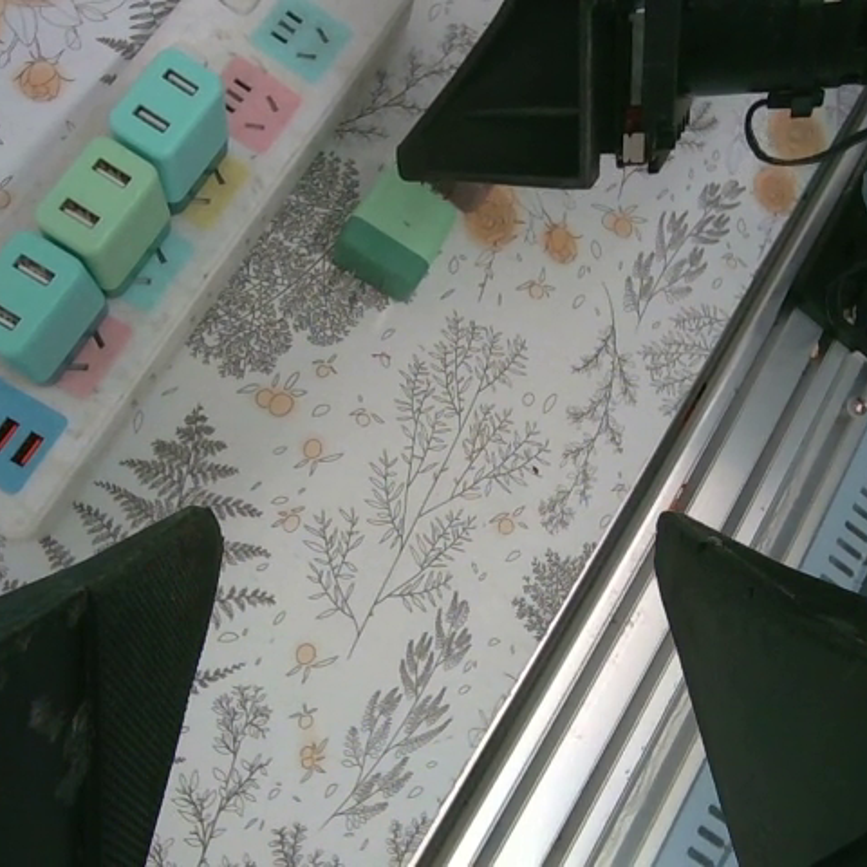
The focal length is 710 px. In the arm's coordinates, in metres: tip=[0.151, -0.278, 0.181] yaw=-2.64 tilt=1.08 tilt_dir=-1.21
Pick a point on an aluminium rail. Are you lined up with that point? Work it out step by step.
Aluminium rail: at (725, 452)
Where the gripper would land if lowered straight down: (342, 548)
Gap right in the picture ≈ 0.199 m
Gap up in the picture ≈ 0.052 m
Picture right, in the arm's axes = (cos(yaw), sin(yaw)) = (cos(-2.64), sin(-2.64)) = (-0.877, -0.481)
Picture up, in the arm's axes = (-sin(yaw), cos(yaw)) = (0.481, -0.877)
Move = gap right * picture right + gap up * picture up = 0.199 * (-0.877, -0.481) + 0.052 * (0.481, -0.877) = (-0.150, -0.141) m
Goal = tip + move = (0.151, -0.278) + (-0.150, -0.141) = (0.001, -0.419) m
Length of the move = sqrt((-0.150)^2 + (-0.141)^2) = 0.206 m
Lined up (within 0.02 m)? 0.206 >= 0.02, so no
